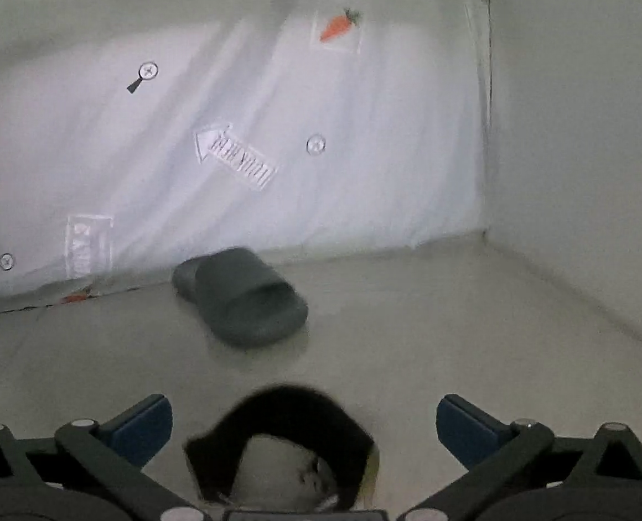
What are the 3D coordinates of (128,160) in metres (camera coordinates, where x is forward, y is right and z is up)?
(0.518, -0.265, 0.144)

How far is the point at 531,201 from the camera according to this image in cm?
59.3

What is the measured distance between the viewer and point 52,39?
425 millimetres

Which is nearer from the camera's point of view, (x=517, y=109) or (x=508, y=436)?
(x=508, y=436)

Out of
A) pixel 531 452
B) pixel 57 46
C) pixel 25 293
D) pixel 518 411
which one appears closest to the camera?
pixel 531 452

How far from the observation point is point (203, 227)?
580 mm

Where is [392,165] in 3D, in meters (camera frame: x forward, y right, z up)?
(0.616, 0.108, 0.146)

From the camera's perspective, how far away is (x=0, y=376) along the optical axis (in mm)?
394

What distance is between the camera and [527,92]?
0.547m

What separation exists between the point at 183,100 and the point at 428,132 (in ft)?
1.198

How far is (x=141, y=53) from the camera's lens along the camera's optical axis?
0.473 metres

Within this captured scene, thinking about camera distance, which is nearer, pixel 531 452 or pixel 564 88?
pixel 531 452

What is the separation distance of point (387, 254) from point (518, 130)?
0.302 m

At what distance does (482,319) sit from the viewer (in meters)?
0.485

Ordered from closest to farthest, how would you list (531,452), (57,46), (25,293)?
(531,452) < (57,46) < (25,293)

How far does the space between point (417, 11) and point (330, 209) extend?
0.345 m

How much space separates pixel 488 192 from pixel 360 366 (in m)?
0.430

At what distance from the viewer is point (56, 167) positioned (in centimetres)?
49.1

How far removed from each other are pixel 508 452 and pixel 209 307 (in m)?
0.409

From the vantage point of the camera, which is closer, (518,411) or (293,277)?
(518,411)

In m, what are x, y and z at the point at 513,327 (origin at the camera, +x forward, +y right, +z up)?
(0.463, 0.237, -0.078)

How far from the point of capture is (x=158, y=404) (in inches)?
4.31

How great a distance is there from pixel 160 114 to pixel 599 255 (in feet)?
2.046
